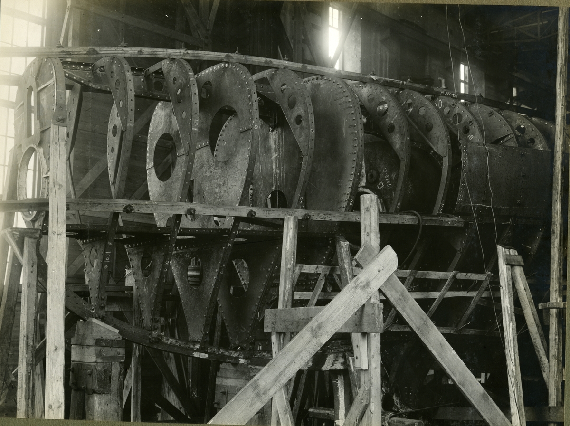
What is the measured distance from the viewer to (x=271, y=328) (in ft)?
14.3

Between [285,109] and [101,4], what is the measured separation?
2967mm

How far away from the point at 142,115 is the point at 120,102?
3.42 meters

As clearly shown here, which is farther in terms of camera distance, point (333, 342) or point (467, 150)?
point (467, 150)

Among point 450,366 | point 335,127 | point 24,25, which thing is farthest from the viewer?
point 335,127

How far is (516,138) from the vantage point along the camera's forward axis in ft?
24.7

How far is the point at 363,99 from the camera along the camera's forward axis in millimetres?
7289

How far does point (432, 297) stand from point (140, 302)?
9.38 ft

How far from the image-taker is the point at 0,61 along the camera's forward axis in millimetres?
4812

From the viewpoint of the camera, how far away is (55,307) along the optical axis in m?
3.92

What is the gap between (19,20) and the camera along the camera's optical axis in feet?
15.6

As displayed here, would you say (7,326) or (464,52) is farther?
(464,52)

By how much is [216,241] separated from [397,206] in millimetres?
2046

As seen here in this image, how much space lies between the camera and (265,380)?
368cm

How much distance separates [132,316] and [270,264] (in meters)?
2.10

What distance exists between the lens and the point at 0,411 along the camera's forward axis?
14.3ft

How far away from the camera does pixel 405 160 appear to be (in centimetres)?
671

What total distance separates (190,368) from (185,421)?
30.9 inches

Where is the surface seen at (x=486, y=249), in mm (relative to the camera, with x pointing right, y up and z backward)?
(2206, -401, -6848)

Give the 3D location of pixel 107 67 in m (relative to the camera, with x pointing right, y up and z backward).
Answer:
(-1.58, 1.29, -5.55)

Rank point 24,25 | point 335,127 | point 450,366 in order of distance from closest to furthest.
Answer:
1. point 450,366
2. point 24,25
3. point 335,127

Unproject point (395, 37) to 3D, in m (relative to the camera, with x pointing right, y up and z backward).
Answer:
(1.29, 2.06, -7.32)
